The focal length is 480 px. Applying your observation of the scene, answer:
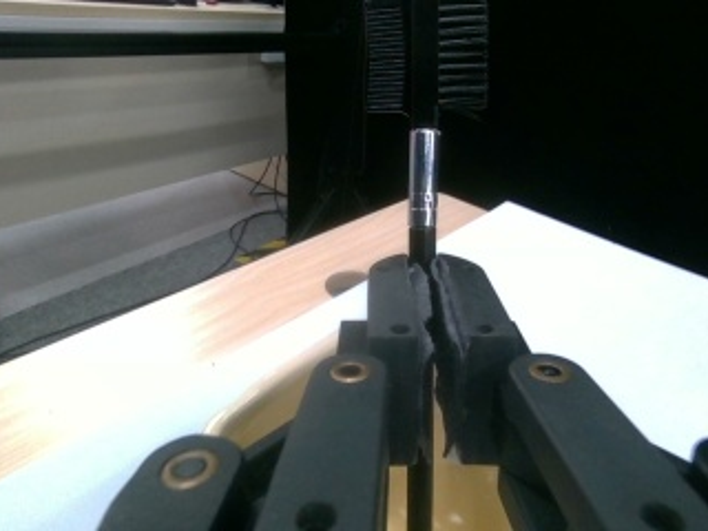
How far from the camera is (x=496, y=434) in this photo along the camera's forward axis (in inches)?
3.07

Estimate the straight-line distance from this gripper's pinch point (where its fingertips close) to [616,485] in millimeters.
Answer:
67

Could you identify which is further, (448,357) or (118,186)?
(118,186)

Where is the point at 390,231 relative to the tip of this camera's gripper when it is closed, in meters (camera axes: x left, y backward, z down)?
(-0.023, -0.387, -0.043)

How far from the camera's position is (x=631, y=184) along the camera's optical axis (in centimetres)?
91.3

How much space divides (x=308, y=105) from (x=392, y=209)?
0.82 meters

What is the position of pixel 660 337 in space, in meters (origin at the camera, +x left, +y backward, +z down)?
(-0.234, -0.354, 0.055)

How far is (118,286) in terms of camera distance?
1433mm

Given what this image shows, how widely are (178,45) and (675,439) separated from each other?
0.97m

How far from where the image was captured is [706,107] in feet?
2.62

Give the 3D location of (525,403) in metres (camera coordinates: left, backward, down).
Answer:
(-0.023, -0.063, 0.019)

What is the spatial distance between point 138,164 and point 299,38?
583 millimetres

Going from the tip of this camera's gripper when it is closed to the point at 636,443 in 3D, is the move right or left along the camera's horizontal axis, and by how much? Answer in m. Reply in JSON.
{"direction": "right", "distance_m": 0.018}

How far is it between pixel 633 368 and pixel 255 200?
1763 millimetres

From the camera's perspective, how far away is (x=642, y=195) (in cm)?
90.9

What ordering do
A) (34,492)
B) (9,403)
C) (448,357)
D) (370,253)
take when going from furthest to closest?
(370,253)
(9,403)
(34,492)
(448,357)

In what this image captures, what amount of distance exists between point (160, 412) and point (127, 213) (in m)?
1.53

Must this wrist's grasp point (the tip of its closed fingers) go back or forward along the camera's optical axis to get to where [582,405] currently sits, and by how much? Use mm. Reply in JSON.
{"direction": "back", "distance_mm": 52}

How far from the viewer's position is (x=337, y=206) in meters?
1.49

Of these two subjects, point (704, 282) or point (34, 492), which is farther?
point (704, 282)

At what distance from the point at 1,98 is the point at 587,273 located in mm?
1209

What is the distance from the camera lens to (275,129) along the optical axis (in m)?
1.70

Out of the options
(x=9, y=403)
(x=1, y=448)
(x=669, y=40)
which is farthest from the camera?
(x=669, y=40)

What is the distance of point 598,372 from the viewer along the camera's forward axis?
0.31 metres

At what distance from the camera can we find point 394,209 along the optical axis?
550mm

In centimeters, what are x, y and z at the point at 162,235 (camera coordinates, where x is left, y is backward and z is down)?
(64.1, -164.3, -10.1)
